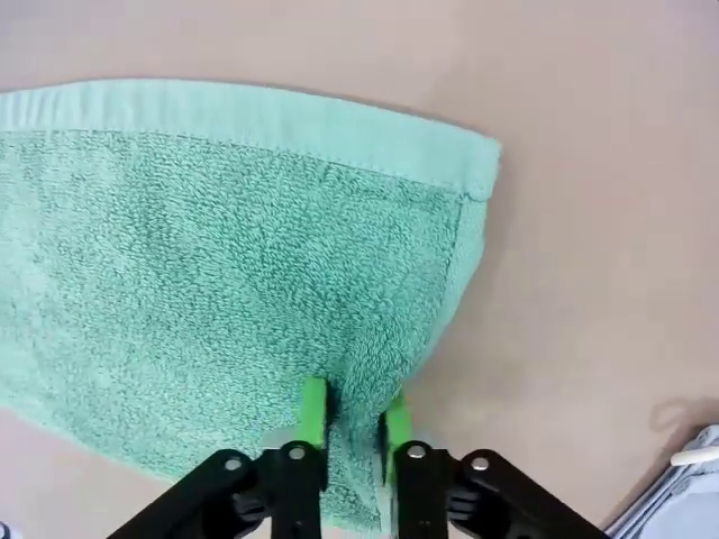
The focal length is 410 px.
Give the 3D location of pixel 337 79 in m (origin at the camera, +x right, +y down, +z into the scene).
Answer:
(-0.007, -0.059, 0.110)

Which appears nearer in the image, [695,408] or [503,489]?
[503,489]

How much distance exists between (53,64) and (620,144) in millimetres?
209

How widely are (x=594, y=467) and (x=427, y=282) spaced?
13.9cm

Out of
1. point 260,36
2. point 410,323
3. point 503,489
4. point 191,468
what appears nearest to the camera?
point 503,489

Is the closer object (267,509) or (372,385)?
(267,509)

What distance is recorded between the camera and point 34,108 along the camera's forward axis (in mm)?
115

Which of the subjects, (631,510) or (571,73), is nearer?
(571,73)

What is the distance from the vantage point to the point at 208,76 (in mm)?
112

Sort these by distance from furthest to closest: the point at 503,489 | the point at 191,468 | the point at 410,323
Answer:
the point at 191,468 > the point at 410,323 > the point at 503,489

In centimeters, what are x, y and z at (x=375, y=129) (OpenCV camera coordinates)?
(0.4, -4.4, 11.6)

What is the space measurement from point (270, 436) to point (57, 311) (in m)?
0.113

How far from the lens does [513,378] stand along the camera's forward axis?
0.146 metres

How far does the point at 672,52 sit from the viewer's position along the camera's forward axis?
9.3cm

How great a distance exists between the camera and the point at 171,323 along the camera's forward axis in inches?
5.76

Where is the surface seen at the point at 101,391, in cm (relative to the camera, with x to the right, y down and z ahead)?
(-12.4, 5.4, 16.2)

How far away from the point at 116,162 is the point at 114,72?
0.033 meters

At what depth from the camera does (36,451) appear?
20.7 cm

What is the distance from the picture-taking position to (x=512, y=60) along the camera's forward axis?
103mm

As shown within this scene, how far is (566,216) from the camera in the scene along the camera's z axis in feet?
0.395

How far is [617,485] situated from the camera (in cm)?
17.1

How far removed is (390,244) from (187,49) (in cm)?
9.3

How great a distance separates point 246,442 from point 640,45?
217 mm
